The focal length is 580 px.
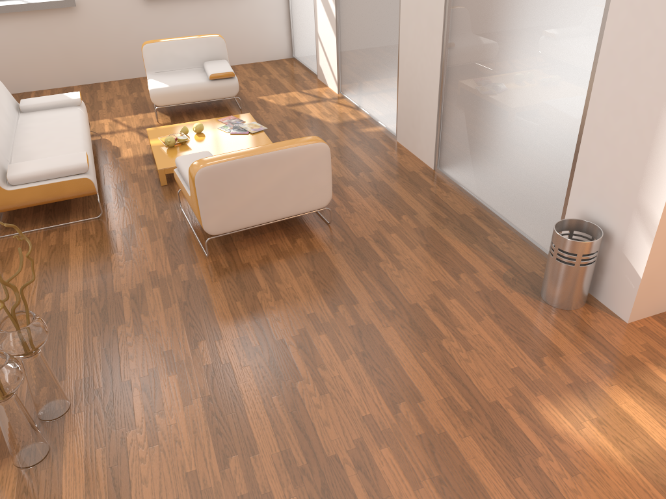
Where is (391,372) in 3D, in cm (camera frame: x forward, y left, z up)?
(286, -29, -61)

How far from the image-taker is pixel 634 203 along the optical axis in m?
2.89

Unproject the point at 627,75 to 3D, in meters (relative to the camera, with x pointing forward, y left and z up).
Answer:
(2.76, -1.41, 0.83)

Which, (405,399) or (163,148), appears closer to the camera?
(405,399)

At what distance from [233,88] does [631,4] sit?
4218 mm

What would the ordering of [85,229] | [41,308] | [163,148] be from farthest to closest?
[163,148] → [85,229] → [41,308]

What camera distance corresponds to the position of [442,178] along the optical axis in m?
4.68

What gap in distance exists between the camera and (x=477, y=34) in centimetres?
386

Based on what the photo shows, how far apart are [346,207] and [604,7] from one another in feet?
6.95

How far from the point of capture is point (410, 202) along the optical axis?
4.36 meters

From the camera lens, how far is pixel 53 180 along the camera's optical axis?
13.4 ft

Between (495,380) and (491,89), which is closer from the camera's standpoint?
(495,380)

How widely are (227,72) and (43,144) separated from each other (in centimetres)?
210

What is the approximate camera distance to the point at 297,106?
6.29 meters

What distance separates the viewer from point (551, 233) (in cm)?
359

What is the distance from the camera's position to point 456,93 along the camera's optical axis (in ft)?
14.0

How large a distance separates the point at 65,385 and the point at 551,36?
3.18 meters

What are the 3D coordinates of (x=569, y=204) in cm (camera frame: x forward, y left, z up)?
(335, -137, 26)

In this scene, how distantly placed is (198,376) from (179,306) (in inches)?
24.3

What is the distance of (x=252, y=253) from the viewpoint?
3.83m

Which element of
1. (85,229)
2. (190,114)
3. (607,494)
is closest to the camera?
(607,494)

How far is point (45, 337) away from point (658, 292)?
303cm

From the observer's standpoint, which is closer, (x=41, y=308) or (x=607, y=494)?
(x=607, y=494)
